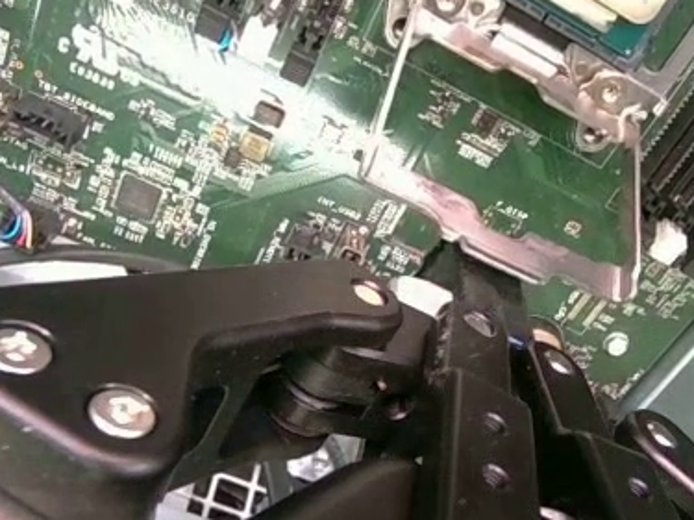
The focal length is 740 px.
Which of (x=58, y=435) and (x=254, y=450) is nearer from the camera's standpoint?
(x=58, y=435)

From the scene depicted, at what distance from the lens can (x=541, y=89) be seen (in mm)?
184

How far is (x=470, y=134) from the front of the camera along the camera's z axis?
7.60 inches

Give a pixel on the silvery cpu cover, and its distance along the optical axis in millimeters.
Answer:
(543, 60), 177 millimeters

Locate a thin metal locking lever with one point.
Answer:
[400,41]

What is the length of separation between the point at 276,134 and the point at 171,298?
0.369 feet

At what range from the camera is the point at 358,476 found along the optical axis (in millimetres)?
81

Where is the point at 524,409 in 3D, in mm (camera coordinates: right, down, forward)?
(24, 20, 97)

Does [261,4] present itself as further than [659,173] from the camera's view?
No

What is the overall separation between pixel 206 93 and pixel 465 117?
6.6 cm

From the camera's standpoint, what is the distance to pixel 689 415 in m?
0.203

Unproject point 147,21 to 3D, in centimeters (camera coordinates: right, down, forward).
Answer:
(-4.8, -5.7, 18.7)

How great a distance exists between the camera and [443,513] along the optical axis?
71mm

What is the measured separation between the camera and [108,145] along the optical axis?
0.203 meters

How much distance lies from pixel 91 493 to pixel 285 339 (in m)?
0.037

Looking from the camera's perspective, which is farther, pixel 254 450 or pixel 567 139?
pixel 567 139

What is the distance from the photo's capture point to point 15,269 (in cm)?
24.2

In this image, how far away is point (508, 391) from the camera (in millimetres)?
107

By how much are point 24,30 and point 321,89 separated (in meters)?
0.073
